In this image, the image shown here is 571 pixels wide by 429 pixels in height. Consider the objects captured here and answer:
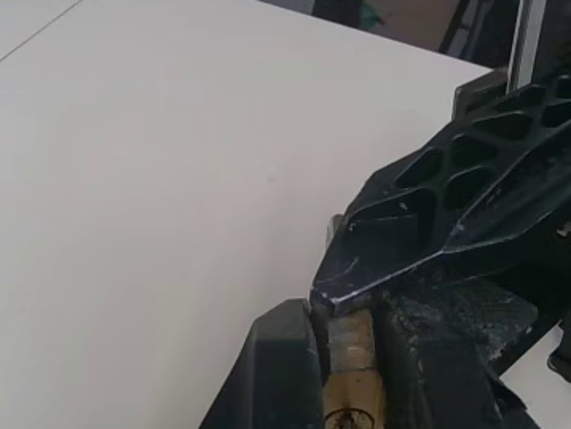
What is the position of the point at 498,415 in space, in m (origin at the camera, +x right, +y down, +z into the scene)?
(0.023, 0.021, 0.065)

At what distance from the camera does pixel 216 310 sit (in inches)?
11.14

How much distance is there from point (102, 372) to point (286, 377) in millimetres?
192

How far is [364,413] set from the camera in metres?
0.087

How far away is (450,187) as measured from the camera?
0.103m

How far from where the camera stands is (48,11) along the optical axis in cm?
48.6

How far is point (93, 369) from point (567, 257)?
188 millimetres

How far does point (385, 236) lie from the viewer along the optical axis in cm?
9.8

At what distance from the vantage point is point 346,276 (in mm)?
93

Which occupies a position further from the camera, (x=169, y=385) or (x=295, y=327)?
(x=169, y=385)

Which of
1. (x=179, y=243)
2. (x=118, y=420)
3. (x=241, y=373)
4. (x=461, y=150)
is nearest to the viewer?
(x=241, y=373)

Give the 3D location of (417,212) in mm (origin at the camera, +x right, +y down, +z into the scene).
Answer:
(21, 0, 102)

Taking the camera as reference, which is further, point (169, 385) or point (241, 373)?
point (169, 385)

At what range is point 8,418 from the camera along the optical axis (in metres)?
0.223

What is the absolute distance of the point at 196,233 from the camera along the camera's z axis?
323 mm

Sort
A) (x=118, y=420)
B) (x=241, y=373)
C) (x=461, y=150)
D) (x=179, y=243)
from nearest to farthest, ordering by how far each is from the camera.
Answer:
(x=241, y=373), (x=461, y=150), (x=118, y=420), (x=179, y=243)

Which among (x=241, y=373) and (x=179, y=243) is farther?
(x=179, y=243)

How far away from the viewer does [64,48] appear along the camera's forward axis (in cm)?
44.7

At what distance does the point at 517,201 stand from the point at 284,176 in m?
0.277

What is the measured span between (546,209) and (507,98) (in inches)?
1.25

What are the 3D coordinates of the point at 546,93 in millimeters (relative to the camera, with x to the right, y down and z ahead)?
(51, -24, 126)

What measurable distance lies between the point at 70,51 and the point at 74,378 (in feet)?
0.914
